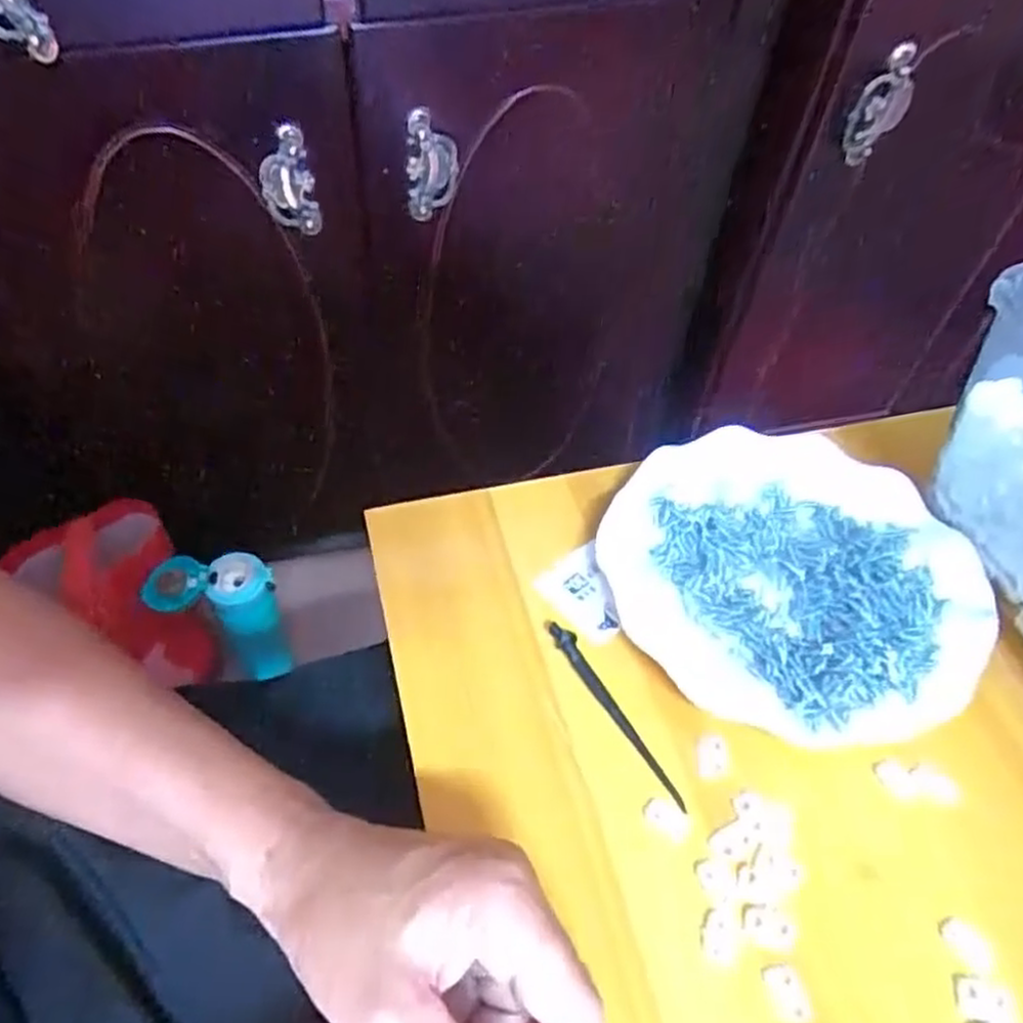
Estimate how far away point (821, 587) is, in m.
0.387
